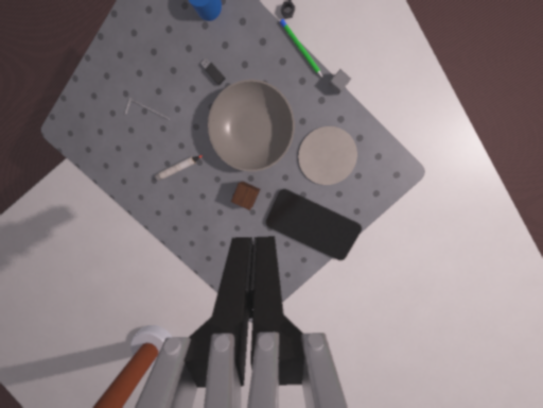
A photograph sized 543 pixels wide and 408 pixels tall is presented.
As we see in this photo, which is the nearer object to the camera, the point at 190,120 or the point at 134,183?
the point at 190,120

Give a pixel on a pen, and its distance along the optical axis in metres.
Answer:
(300, 47), 0.364 metres

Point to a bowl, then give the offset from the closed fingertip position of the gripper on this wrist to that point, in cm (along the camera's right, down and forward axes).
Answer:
[251, 125], offset (-2.5, -15.7, 27.8)

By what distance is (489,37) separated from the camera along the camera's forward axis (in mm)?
944

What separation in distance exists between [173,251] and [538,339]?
0.697m

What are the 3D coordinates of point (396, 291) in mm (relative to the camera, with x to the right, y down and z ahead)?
(232, 163, 436)

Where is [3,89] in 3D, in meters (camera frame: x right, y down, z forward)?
(-1.394, -0.593, 1.219)

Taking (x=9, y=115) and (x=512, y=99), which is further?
(x=9, y=115)

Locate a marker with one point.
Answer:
(177,167)

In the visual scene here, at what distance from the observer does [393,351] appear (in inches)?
18.15

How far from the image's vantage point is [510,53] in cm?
94.7

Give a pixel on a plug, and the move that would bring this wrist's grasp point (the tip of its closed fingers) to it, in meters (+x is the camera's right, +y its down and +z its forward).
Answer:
(213,71), offset (-0.086, -0.240, 0.262)

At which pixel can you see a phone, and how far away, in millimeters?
[313, 224], 417 millimeters

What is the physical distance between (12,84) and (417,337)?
198.8cm

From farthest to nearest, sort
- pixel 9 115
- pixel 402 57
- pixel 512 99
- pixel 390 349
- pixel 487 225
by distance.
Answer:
pixel 9 115, pixel 512 99, pixel 390 349, pixel 487 225, pixel 402 57

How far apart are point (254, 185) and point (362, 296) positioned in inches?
11.57

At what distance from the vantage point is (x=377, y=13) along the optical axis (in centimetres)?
35.2

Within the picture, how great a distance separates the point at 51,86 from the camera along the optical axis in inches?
46.74

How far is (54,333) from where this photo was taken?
0.549 m

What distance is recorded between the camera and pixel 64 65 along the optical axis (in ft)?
3.800

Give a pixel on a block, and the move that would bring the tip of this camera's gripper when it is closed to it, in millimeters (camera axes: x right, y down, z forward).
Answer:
[339, 81], offset (112, -209, 232)

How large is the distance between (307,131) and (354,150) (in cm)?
8.5

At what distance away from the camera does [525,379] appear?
0.442 metres
